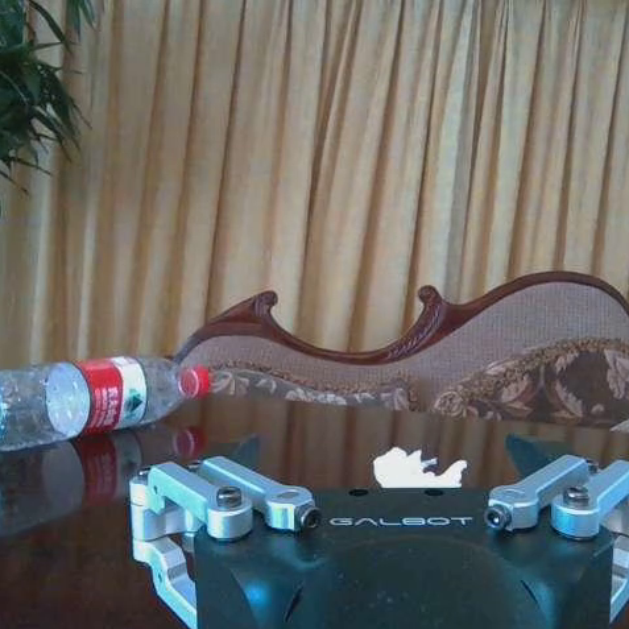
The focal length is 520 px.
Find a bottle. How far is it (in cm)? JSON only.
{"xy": [34, 405], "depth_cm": 38.6}
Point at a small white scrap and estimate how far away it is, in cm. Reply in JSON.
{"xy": [398, 468], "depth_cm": 37.8}
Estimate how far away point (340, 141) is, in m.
2.31
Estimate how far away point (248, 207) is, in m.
2.29
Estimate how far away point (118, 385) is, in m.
0.44
